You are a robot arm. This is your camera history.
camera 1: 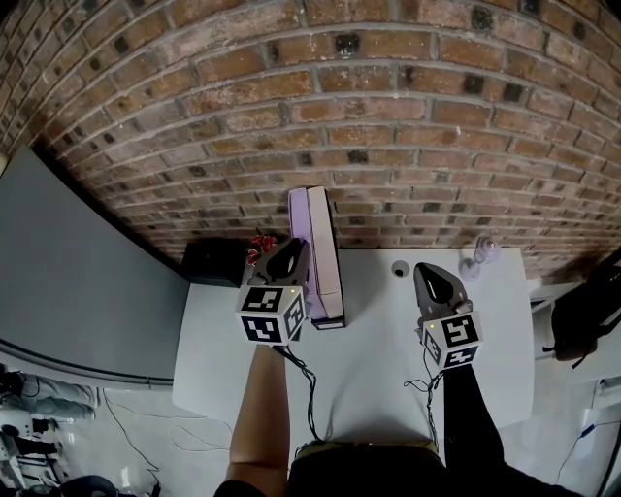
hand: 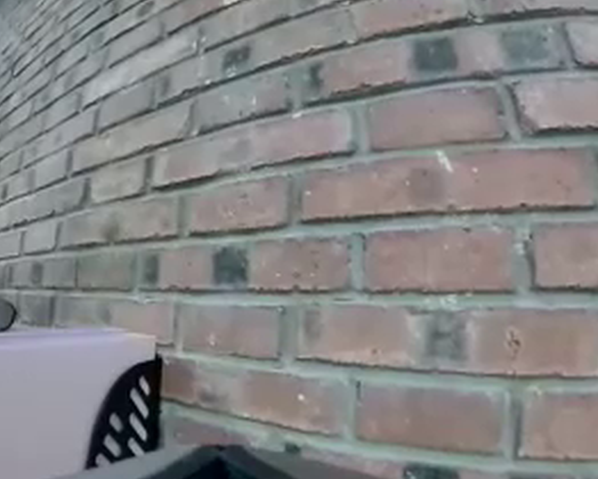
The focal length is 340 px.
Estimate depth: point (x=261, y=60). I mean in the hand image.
Roughly 35.9 centimetres.

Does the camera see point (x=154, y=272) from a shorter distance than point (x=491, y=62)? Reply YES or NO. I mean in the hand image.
NO.

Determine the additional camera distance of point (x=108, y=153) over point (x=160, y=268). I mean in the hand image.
Roughly 7.1 centimetres.

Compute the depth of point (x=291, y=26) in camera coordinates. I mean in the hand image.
Roughly 35.5 centimetres.

